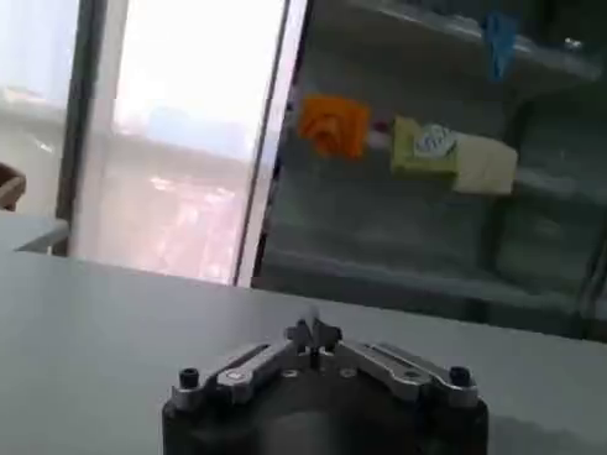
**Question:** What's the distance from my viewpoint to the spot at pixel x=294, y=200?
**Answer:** 1.46 meters.

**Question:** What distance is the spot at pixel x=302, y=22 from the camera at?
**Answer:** 0.92 meters.

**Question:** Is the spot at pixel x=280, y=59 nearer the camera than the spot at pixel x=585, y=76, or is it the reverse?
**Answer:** The spot at pixel x=585, y=76.

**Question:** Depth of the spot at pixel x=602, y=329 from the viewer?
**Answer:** 1.64 meters.

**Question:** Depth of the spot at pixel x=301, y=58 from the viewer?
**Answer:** 0.93 meters.

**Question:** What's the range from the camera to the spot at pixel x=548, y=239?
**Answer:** 1.38 meters.

